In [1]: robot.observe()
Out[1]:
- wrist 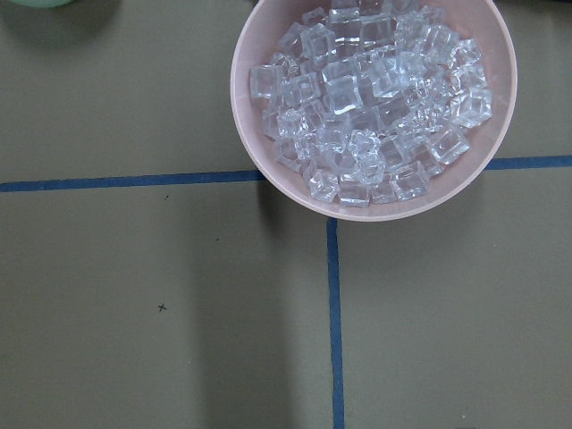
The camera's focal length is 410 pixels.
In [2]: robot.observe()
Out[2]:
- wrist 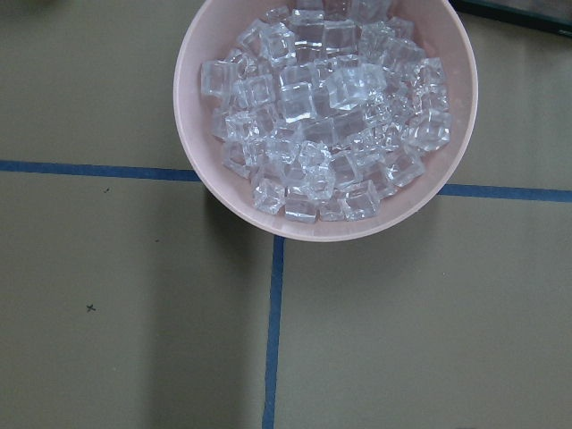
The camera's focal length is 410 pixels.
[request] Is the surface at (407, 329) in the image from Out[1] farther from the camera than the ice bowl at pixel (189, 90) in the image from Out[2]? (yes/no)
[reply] yes
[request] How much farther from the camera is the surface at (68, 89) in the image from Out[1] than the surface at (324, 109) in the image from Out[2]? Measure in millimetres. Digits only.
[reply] 114
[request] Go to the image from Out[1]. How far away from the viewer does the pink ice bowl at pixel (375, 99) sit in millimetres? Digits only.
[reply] 324
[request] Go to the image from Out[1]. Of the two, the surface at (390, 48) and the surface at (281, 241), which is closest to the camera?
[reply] surface at (390, 48)
